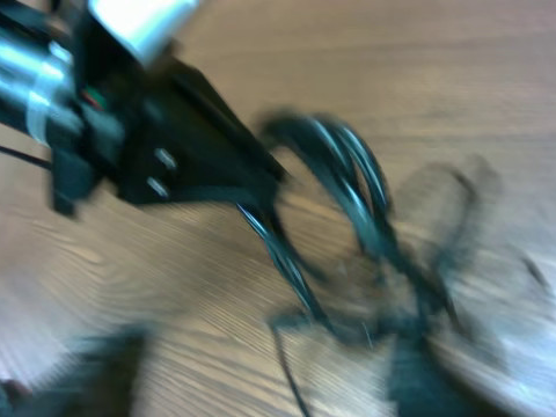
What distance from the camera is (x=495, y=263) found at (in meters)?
0.292

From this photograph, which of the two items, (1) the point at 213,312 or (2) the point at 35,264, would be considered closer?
(1) the point at 213,312

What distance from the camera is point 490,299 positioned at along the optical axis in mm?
283

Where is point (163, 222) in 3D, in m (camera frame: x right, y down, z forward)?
(-0.153, 0.019, 0.500)

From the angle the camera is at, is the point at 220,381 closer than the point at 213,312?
Yes

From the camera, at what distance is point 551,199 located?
0.957 ft

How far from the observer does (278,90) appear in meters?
0.501

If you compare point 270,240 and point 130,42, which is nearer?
point 130,42

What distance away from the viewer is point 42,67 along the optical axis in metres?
0.166

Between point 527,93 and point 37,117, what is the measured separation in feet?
1.241

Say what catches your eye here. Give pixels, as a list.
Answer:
- thin strand [290,378]

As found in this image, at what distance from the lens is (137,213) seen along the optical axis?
53.7cm

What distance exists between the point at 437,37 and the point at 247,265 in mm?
324

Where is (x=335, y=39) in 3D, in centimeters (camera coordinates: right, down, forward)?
(7.5, -22.0, 49.0)

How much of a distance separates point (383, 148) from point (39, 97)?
30.6cm

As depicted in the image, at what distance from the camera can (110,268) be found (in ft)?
1.688

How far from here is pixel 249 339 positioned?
36.5 cm

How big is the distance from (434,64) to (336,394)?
338 mm
